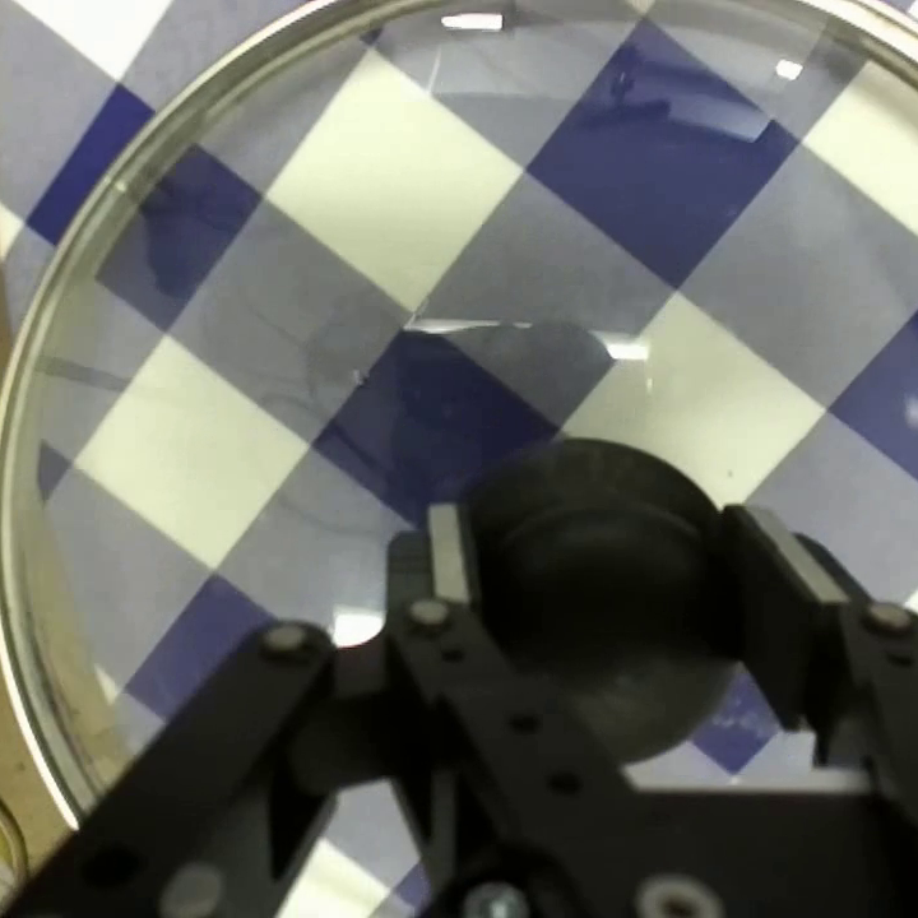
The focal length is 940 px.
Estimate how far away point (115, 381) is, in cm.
22.9
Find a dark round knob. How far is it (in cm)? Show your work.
Location: (599, 607)
Opposite edges: (576, 438), (638, 759)
Apparent size = sqrt((638 - 576)**2 + (759 - 438)**2) = 327 px
Physical size ~ 5.6 cm
Distance from the camera = focal length * physical size / apparent size = 940 * 5.6 / 327 = 16.1 cm
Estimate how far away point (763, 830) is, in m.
0.091
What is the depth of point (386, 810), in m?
0.242
